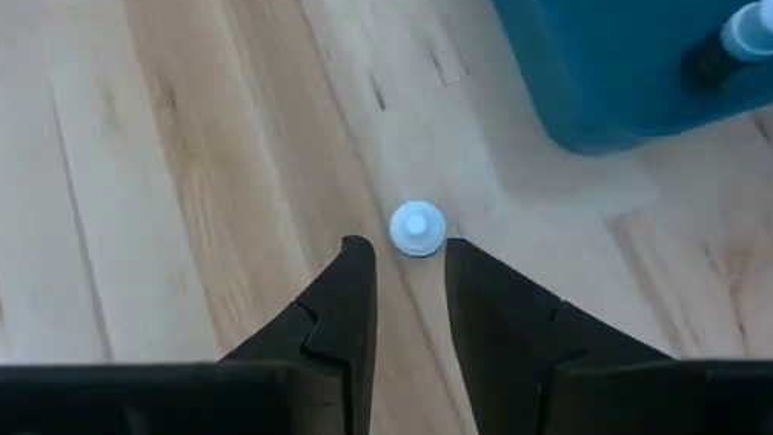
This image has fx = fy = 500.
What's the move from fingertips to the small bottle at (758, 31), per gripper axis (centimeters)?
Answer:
In the end effector's own frame, reaching the small bottle at (758, 31) takes a move of 11.1 centimetres right, 4.3 centimetres up and 6.3 centimetres forward.
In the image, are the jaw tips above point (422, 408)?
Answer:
Yes.
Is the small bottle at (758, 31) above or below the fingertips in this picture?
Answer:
The small bottle at (758, 31) appears above the fingertips in the picture.
